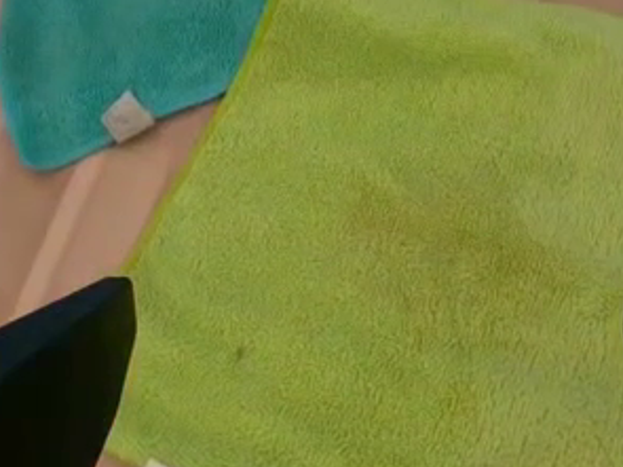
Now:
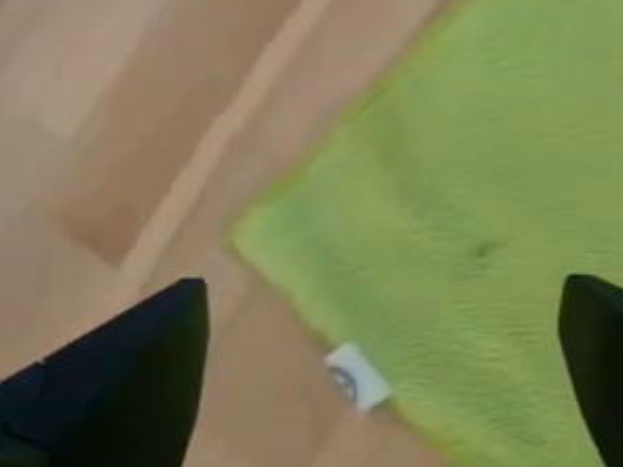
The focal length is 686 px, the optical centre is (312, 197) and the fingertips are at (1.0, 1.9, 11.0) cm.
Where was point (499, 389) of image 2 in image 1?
[276, 455]
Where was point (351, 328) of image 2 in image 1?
[151, 447]
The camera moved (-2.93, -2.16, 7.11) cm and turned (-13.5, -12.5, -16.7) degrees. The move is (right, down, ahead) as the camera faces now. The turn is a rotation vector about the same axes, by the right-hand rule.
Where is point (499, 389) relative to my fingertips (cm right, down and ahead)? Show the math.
In image 1: (276, 455)
Lens distortion: small
Without the rotation = (276, 455) rotated by (13.5, 12.5, 16.7) degrees = (377, 286)
Shift in x = 377 - 499 = -122 px
Pixels from centre = 377 - 312 = 65 px
Depth = (focal length * move right - pixels from centre * move ahead) / shift = (686 * (-2.93) - 65 * 7.11) / (-122) = (-2009.98 - 462.15) / (-122) = -2472.13 / (-122) = 20.3 cm
Right of the camera = (x - centre x) * depth / focal length = (499 - 312) * 20.3 / 686 = 5.5 cm
Down from the camera = (y - centre y) * depth / focal length = (389 - 197) * 20.3 / 686 = 5.7 cm
Offset = (right, down, depth) - fingertips = (5.5, 5.7, 20.3) - (1.0, 1.9, 11.0) = (4.5, 3.8, 9.3) cm
Would closing now pinch that exact spot? no
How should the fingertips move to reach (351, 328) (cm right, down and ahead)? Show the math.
In image 1: (151, 447)
Lens distortion: small
Without the rotation = (151, 447) rotated by (13.5, 12.5, 16.7) degrees = (269, 241)
Shift in y = 241 - 328 = -87 px
Pixels from centre = 241 - 197 = 44 px
Depth = (focal length * move down - pixels from centre * move ahead) / shift = (686 * (-2.16) - 44 * 7.11) / (-87) = (-1481.76 - 312.84) / (-87) = -1794.6 / (-87) = 20.6 cm
Right of the camera = (x - centre x) * depth / focal length = (351 - 312) * 20.6 / 686 = 1.2 cm
Down from the camera = (y - centre y) * depth / focal length = (328 - 197) * 20.6 / 686 = 3.9 cm
Offset = (right, down, depth) - fingertips = (1.2, 3.9, 20.6) - (1.0, 1.9, 11.0) = (0.2, 2.0, 9.6) cm
Would closing now pinch that exact spot? no
